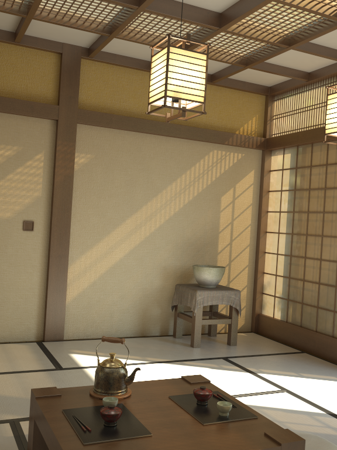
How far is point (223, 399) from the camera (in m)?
2.71
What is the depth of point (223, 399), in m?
2.71
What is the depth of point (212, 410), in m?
2.63
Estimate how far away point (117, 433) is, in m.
2.34
